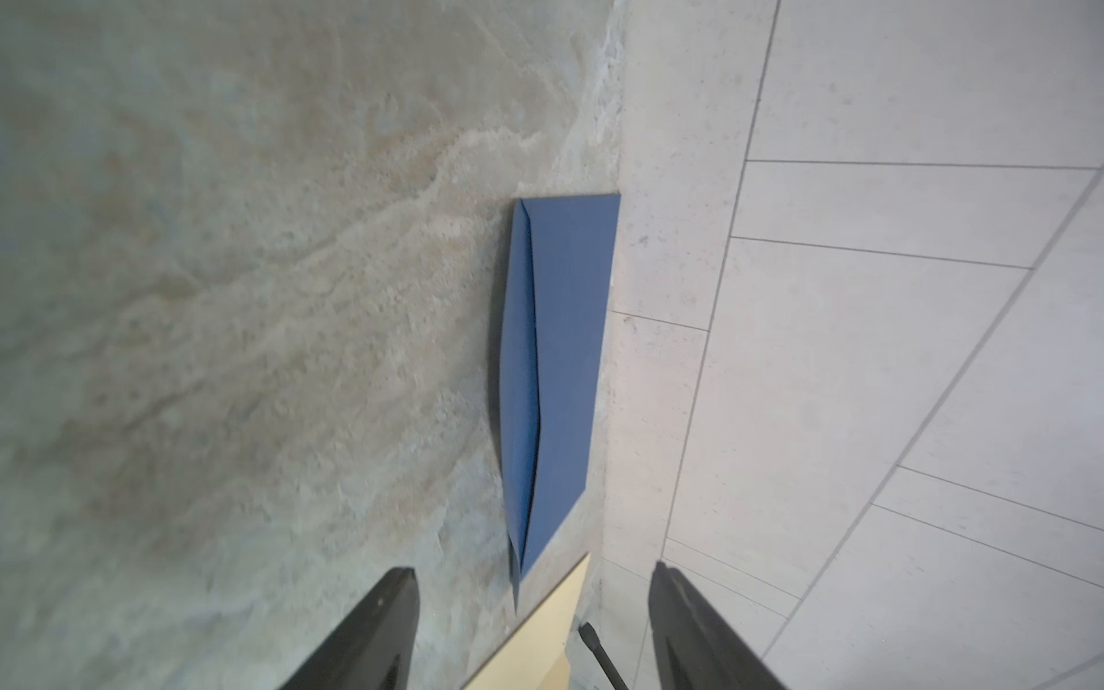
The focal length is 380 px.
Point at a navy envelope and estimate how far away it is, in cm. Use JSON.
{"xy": [561, 236], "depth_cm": 18.4}
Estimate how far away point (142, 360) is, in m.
0.070
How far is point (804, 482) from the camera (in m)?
0.313
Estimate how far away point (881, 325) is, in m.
0.238
